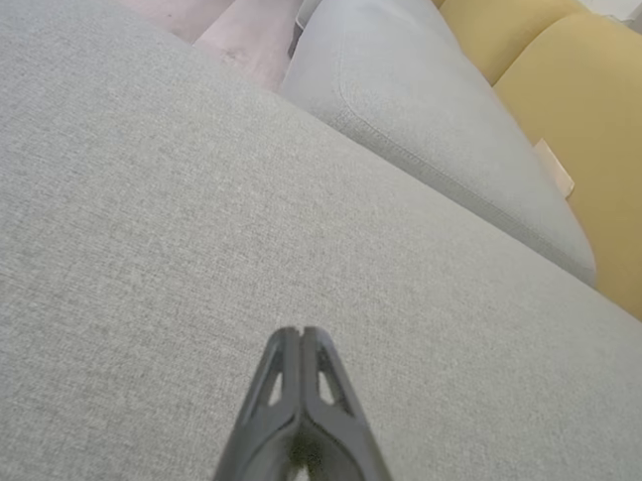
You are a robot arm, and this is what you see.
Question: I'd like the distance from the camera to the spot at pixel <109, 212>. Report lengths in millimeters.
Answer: approximately 218 millimeters

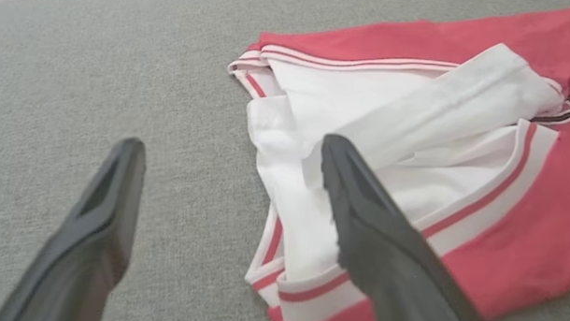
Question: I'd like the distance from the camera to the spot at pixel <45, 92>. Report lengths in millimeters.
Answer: approximately 291 millimeters

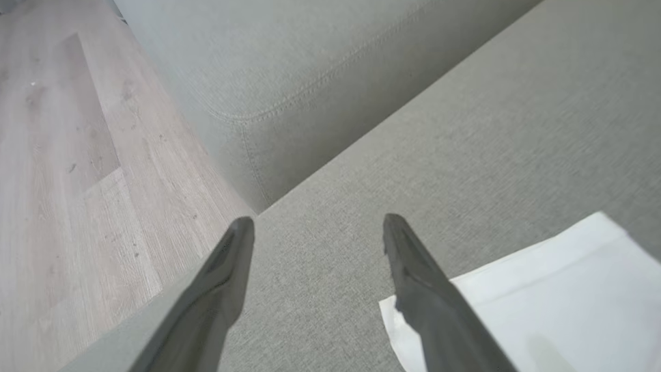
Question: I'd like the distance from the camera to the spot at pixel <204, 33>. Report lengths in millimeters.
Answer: approximately 490 millimeters

